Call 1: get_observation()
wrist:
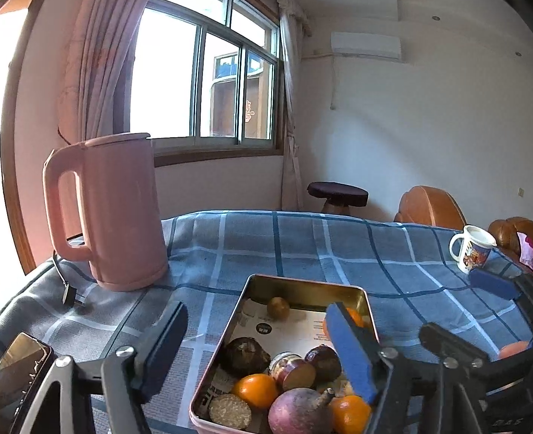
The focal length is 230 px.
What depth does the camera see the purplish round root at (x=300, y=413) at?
11.3 cm
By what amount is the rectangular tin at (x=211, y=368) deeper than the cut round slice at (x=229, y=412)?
3.6 cm
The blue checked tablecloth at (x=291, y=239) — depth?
43.7 cm
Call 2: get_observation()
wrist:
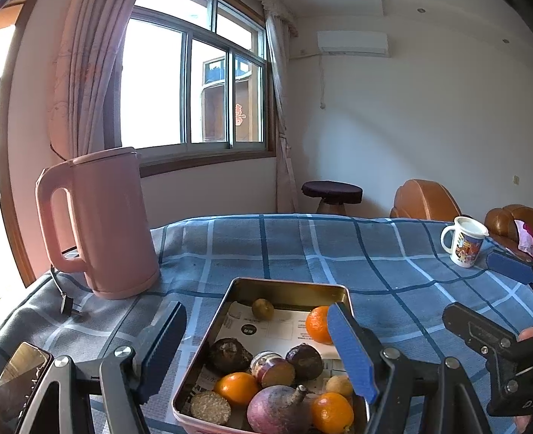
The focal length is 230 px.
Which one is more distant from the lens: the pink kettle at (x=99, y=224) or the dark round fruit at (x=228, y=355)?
the pink kettle
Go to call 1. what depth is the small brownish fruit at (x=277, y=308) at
26.1 cm
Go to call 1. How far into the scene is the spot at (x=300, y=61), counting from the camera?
228.3 cm
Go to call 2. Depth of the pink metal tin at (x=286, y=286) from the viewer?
28.8 cm
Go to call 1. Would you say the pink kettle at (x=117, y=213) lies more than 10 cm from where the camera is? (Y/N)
Y
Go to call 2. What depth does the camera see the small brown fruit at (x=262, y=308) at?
26.9 cm
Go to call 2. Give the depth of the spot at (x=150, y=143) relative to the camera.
120.2 cm
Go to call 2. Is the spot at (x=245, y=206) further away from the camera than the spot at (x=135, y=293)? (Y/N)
Y
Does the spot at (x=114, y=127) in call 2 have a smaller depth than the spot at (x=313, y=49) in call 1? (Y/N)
Y
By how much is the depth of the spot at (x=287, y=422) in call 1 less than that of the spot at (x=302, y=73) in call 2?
225.5 cm
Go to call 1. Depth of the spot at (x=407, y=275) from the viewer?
38.4 cm
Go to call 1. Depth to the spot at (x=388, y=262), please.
41.8 cm
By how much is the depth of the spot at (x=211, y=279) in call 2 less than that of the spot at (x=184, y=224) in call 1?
9.0 cm
